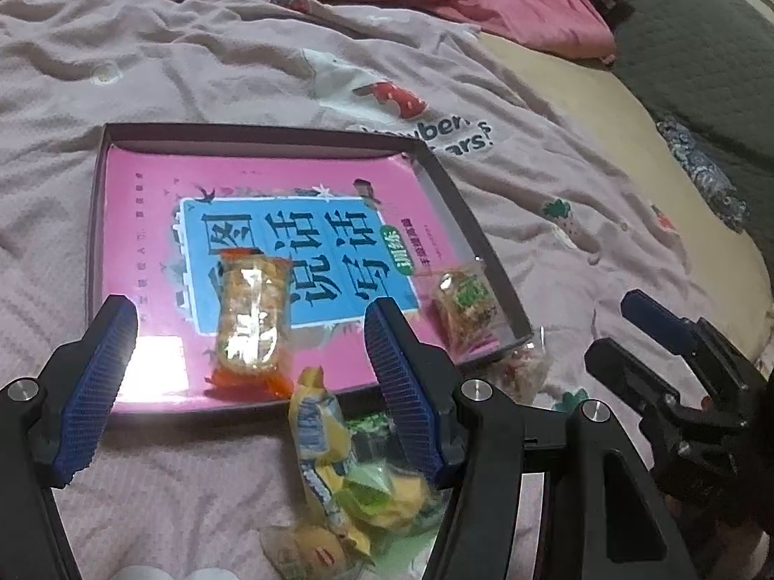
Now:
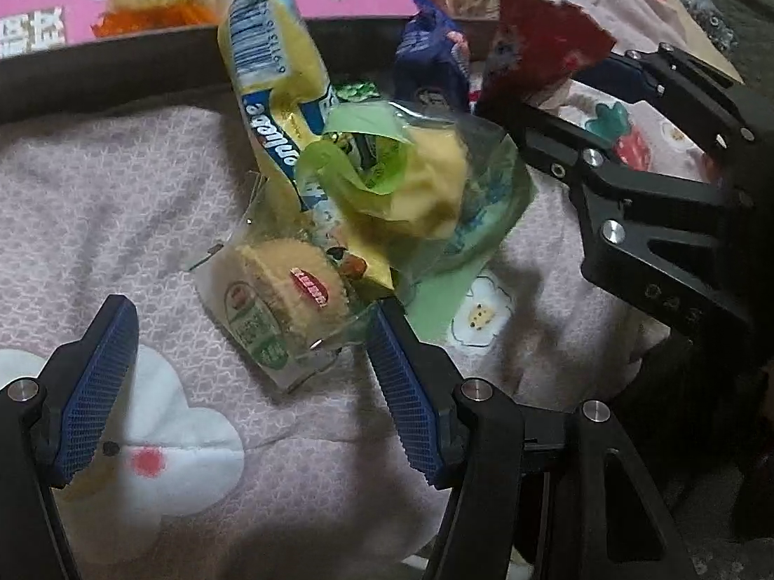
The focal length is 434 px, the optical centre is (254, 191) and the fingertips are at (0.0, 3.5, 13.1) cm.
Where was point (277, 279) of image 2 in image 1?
[308, 554]
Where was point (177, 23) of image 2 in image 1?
[263, 395]
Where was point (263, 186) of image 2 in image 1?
[305, 504]
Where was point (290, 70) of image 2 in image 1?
[329, 449]
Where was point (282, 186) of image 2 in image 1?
[316, 505]
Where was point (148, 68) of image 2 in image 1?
[240, 415]
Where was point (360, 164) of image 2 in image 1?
[361, 498]
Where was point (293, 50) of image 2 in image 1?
[332, 439]
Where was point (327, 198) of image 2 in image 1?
[339, 510]
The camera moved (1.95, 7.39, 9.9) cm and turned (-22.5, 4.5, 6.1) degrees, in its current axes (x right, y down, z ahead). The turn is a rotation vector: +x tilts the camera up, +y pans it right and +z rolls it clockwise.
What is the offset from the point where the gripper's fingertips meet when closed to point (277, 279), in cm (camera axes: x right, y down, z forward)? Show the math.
Same point in image 1: (308, 554)
Lens distortion: too large to triangulate
Depth ~ 10.1 cm
Right of the camera = (x - centre x) * depth / focal length = (277 - 254) * 10.1 / 434 = 0.5 cm
Down from the camera = (y - centre y) * depth / focal length = (279 - 191) * 10.1 / 434 = 2.0 cm
Offset = (right, down, depth) - fingertips = (0.5, 2.0, 10.1) - (0.0, 3.5, 13.1) = (0.5, -1.5, -3.0) cm
If I closed now, would that point be between the fingertips? no
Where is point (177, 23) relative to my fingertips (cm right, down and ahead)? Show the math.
Same point in image 1: (263, 395)
Lens distortion: too large to triangulate
Depth ~ 14.5 cm
Right of the camera ~ -2.8 cm
Down from the camera ~ -6.0 cm
Offset = (right, down, depth) - fingertips = (-2.8, -6.0, 14.5) - (0.0, 3.5, 13.1) = (-2.8, -9.5, 1.4) cm
If I closed now, would that point be between the fingertips? no
